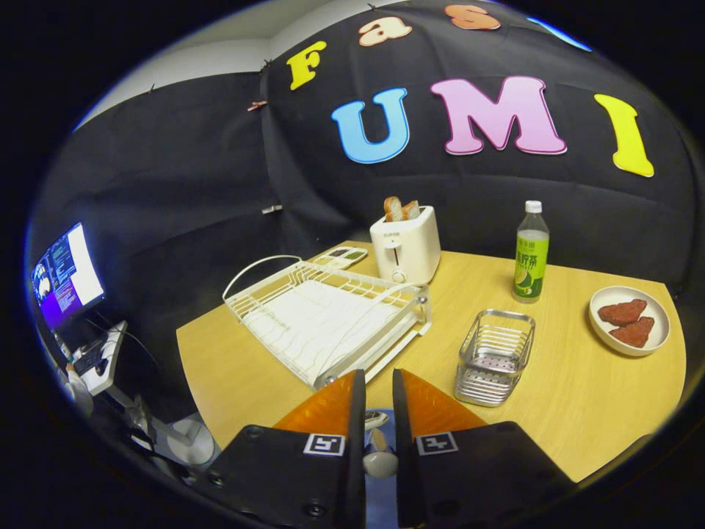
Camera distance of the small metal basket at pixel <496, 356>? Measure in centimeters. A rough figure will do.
~26 centimeters
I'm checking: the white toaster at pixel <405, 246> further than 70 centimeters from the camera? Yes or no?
no
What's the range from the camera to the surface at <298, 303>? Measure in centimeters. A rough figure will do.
~57 centimeters
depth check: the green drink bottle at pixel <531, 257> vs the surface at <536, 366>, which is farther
the green drink bottle at pixel <531, 257>
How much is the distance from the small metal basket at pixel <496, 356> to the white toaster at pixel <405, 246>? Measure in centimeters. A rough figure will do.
~29 centimeters
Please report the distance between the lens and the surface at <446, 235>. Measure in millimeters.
~702 millimeters
